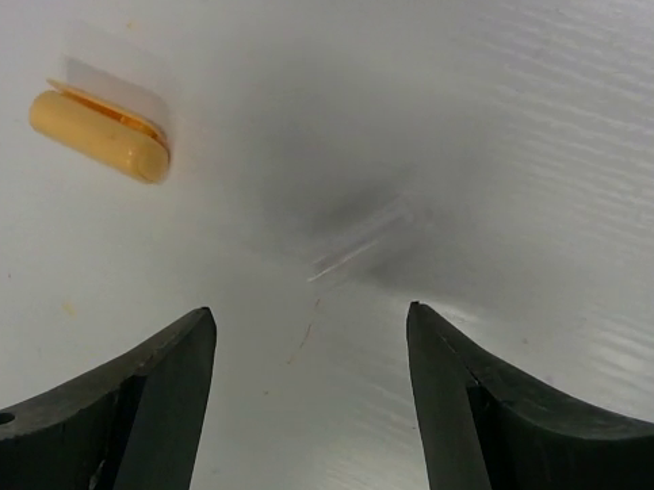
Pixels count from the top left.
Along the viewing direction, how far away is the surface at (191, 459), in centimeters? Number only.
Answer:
12.4
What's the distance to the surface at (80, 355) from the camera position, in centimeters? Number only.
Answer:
22.8
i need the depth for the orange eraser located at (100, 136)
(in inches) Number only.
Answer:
6.6
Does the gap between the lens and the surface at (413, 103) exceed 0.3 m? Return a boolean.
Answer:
False
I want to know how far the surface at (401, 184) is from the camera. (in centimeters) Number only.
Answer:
16.6
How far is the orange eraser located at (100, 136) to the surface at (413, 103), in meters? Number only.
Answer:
0.097
